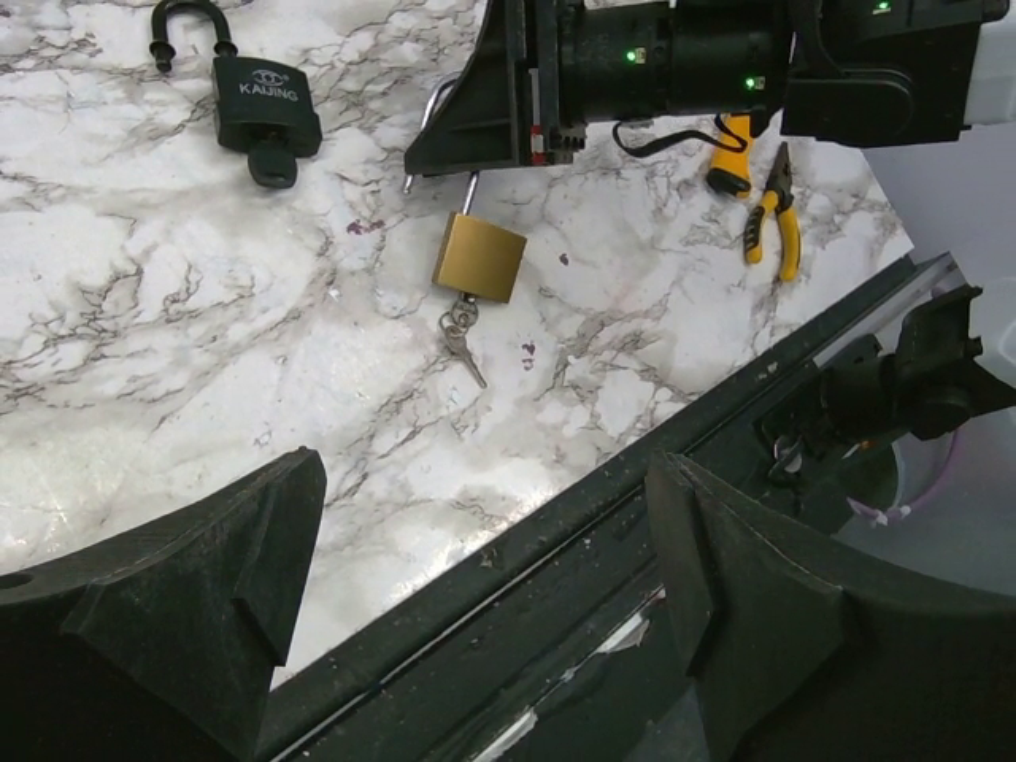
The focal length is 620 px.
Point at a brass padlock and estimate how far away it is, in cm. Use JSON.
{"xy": [481, 253], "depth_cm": 39.3}
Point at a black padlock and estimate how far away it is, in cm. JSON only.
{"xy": [265, 119], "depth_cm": 34.5}
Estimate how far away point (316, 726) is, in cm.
31.3
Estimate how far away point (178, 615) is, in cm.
8.4
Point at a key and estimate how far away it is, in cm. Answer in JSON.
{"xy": [453, 332], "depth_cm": 39.8}
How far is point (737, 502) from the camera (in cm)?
10.6
